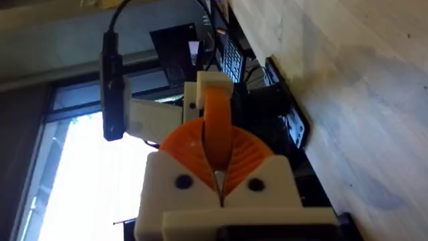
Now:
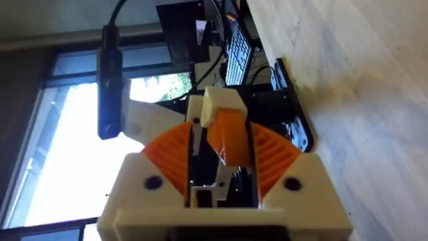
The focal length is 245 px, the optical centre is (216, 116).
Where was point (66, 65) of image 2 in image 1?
[66, 98]
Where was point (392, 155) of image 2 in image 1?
[378, 114]
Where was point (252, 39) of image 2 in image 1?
[244, 49]
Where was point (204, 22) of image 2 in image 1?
[197, 42]
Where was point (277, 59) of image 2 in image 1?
[267, 59]
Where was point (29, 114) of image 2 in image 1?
[31, 149]
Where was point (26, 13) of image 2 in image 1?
[25, 52]
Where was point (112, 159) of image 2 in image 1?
[117, 187]
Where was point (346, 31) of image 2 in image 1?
[322, 14]
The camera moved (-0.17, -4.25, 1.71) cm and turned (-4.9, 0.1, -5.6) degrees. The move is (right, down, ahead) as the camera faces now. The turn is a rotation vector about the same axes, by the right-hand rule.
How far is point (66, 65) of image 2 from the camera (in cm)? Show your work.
Match in image 1: (66, 98)
Lens distortion: small
With the camera's turn undone = (66, 98) rotated by (4.9, -0.1, 5.6) degrees = (67, 62)
Shift in y = 62 - 65 = -3 px, too small to triangulate
Estimated depth ~ 336.6 cm
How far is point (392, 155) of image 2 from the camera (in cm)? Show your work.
Match in image 1: (378, 114)
Lens distortion: small
With the camera's turn undone = (378, 114) rotated by (4.9, -0.1, 5.6) degrees = (378, 109)
Shift in y = 109 - 155 = -46 px
Pixels from centre = 109 - 116 = -7 px
Depth = (focal length * move down - pixels from centre * move ahead) / shift = (245 * (-4.25) - (-7) * 1.71) / (-46) = (-1041.25 - (-11.97)) / (-46) = -1029.28 / (-46) = 22.4 cm
